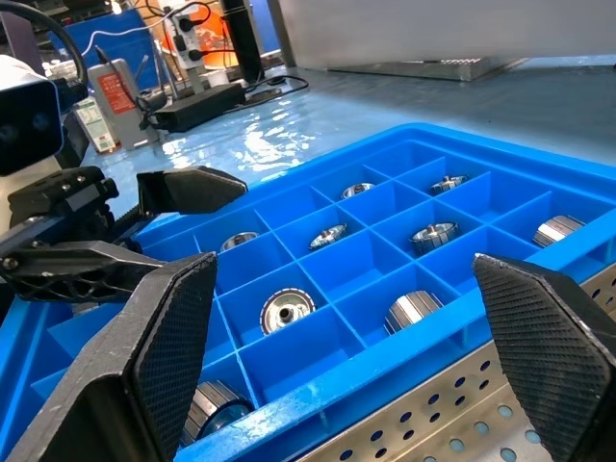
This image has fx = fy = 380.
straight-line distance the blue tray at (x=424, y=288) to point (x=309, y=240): 10.1 cm
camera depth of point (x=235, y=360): 18.7 cm
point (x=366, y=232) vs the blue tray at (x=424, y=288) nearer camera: the blue tray at (x=424, y=288)
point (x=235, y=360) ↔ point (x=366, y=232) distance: 11.8 cm
